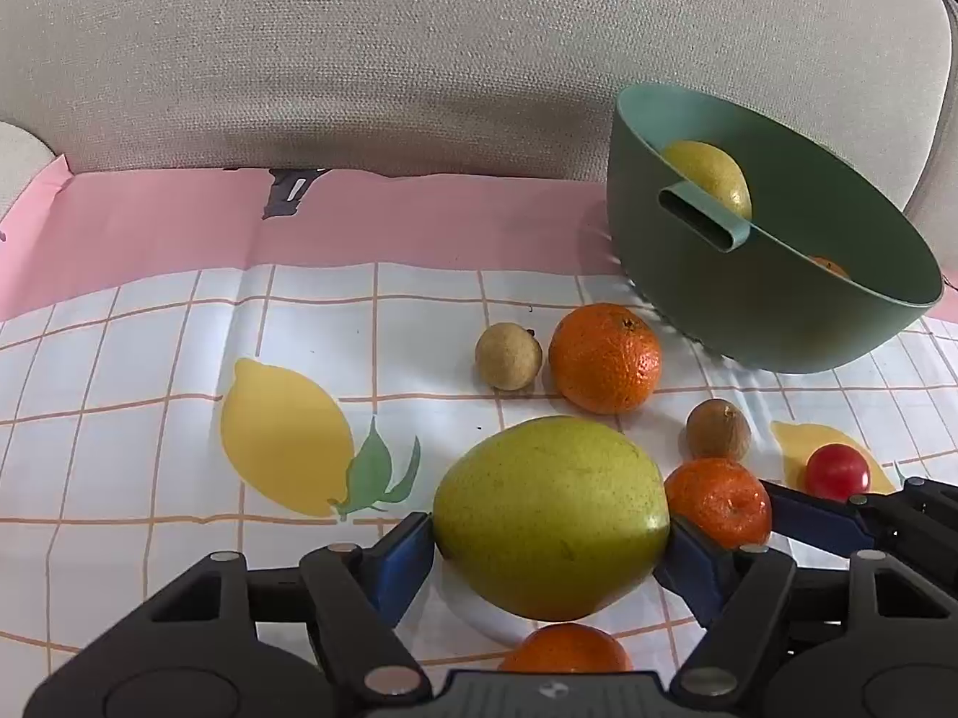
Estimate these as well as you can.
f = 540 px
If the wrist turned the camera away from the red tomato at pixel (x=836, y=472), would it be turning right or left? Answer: Left
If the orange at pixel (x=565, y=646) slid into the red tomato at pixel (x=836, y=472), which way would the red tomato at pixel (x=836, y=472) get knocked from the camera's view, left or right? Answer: Right
